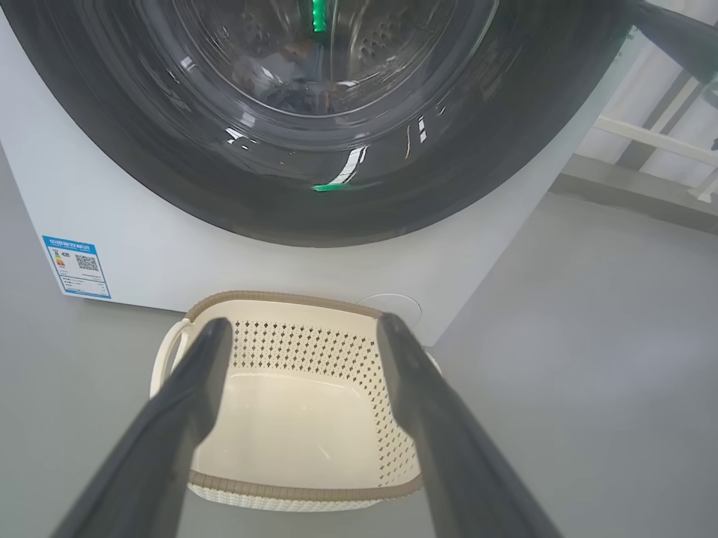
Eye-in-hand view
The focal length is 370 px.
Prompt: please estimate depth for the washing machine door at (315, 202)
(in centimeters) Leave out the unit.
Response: 35.4

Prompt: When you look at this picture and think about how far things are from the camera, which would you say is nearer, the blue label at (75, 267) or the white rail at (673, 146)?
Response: blue label

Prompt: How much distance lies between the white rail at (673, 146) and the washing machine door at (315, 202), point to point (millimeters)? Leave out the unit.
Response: 1505

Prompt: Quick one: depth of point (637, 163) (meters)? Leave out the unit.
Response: 1.426

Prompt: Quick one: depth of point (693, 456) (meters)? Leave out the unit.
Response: 0.612

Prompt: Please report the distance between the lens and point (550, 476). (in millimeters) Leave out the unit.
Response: 513

